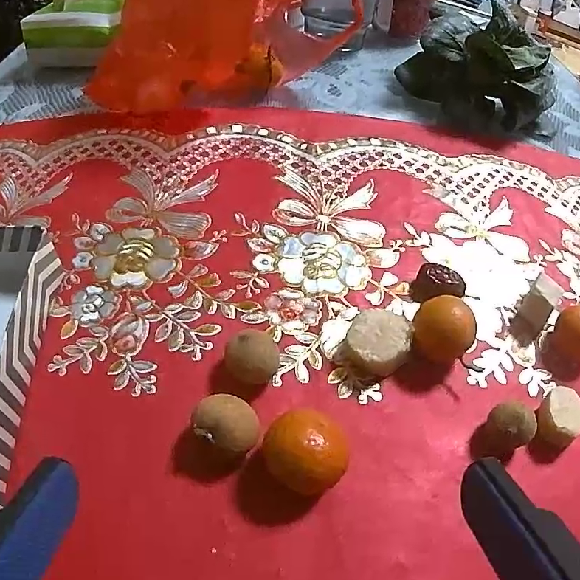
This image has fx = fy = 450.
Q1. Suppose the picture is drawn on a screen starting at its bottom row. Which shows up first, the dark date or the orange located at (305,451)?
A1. the orange

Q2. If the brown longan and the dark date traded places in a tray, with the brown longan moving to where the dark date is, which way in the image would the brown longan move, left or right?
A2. right

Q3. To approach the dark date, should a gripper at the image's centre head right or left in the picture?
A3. right

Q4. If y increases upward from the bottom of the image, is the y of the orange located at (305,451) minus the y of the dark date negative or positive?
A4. negative

